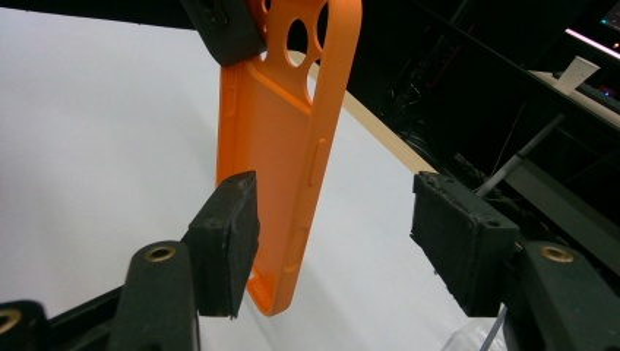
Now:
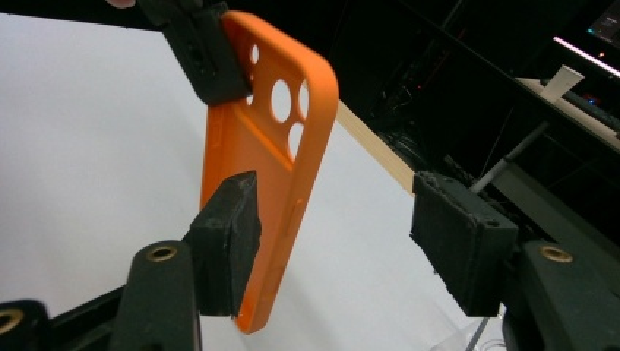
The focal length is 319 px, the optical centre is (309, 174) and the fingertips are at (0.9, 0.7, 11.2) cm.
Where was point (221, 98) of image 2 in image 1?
[234, 56]
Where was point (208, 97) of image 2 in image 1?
[220, 53]
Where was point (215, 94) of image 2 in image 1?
[228, 49]
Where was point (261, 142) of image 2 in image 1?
[276, 94]
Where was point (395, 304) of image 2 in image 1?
[413, 290]
